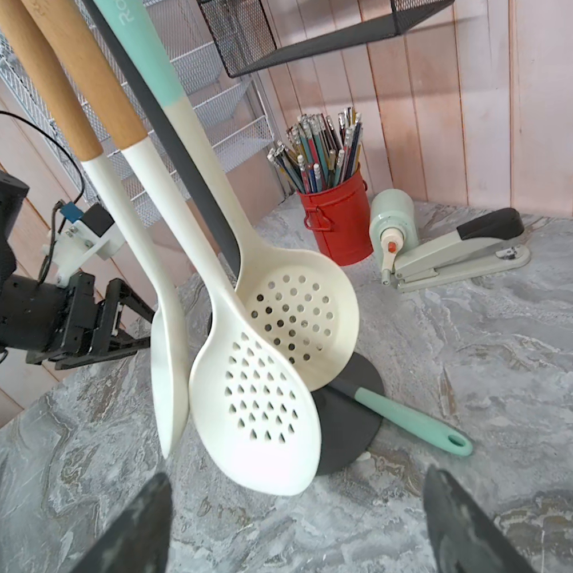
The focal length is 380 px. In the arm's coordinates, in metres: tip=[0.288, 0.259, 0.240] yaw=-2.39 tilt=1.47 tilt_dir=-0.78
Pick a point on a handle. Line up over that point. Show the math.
Handle: pixel (102, 95)
Where the gripper would land: below the image
Offset right in the image ~ -0.074 m
Offset up in the image ~ 0.154 m
Image right, in the arm's axes = (cos(yaw), sin(yaw)) = (cos(-2.39), sin(-2.39)) = (-0.731, -0.683)
Image up, in the arm's axes = (-sin(yaw), cos(yaw)) = (0.683, -0.731)
Move = offset right * image right + offset up * image up = -0.074 * (-0.731, -0.683) + 0.154 * (0.683, -0.731) = (0.159, -0.062) m
Target = tip + move = (0.288, 0.259) + (0.159, -0.062) = (0.447, 0.197) m
Distance to move = sqrt(0.159**2 + (-0.062)**2) = 0.171 m
Lined up before the move (within 0.02 m)? 0.171 >= 0.02, so no
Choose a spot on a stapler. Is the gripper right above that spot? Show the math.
Stapler: pixel (480, 249)
Where the gripper would land: below the image
Offset right in the image ~ 0.145 m
Offset up in the image ~ 0.338 m
Image right, in the arm's axes = (cos(yaw), sin(yaw)) = (cos(-2.39), sin(-2.39)) = (-0.731, -0.683)
Image up, in the arm's axes = (-sin(yaw), cos(yaw)) = (0.683, -0.731)
Move = offset right * image right + offset up * image up = 0.145 * (-0.731, -0.683) + 0.338 * (0.683, -0.731) = (0.125, -0.346) m
Target = tip + move = (0.288, 0.259) + (0.125, -0.346) = (0.413, -0.087) m
Distance to move = sqrt(0.125**2 + (-0.346)**2) = 0.368 m
Lined up (within 0.02 m)? 0.368 >= 0.02, so no
